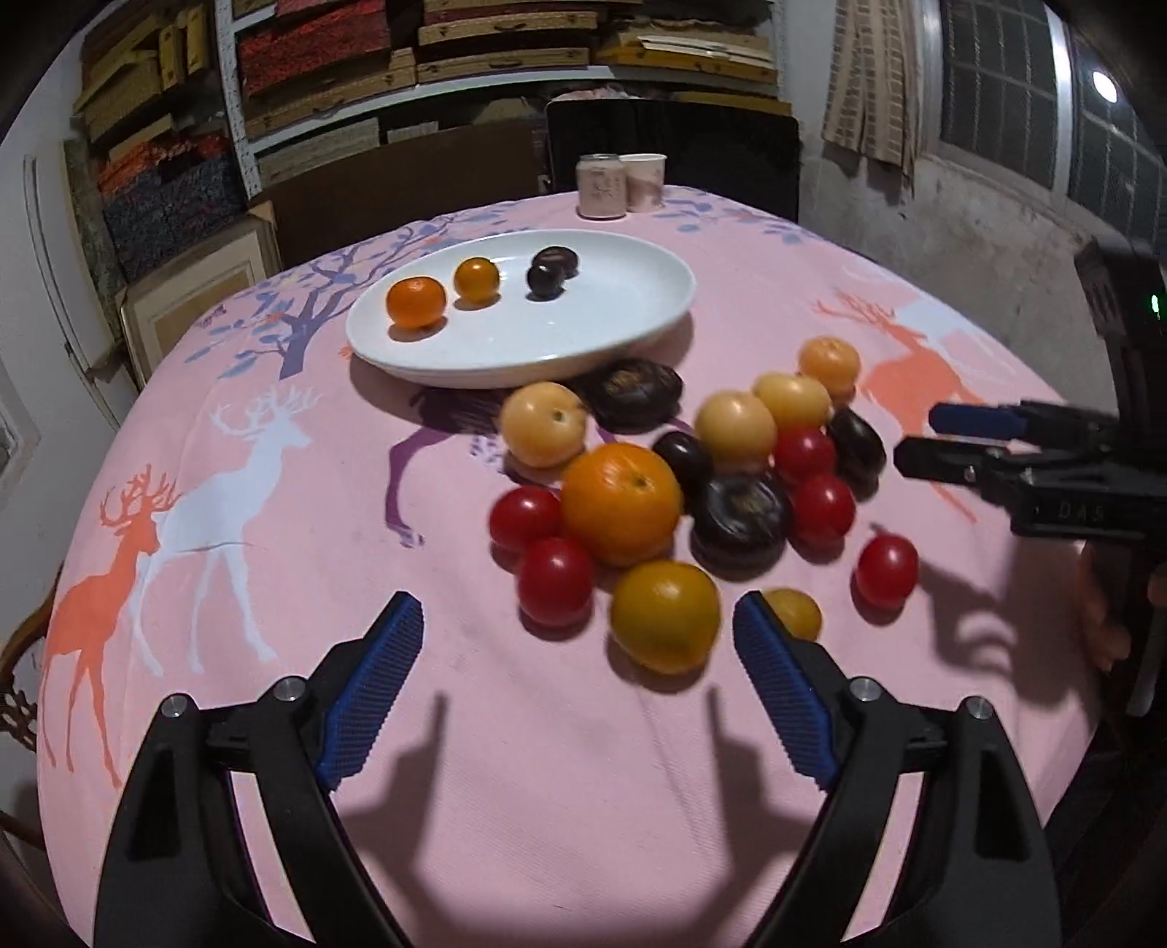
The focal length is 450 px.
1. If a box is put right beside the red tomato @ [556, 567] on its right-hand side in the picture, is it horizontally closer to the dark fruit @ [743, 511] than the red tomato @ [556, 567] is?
Yes.
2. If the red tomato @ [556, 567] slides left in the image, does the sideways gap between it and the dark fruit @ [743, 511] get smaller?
No.
